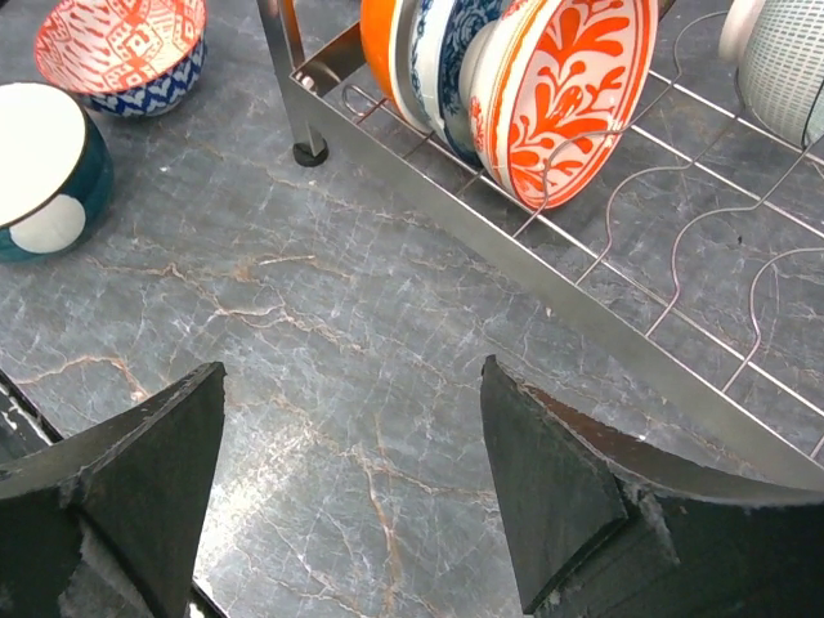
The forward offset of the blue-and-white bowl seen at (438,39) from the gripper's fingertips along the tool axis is 16.4 centimetres.
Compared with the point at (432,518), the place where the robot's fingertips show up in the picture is higher.
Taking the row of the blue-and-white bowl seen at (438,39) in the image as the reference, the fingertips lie below it.
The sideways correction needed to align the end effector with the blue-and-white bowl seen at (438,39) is 3.7 centimetres right.
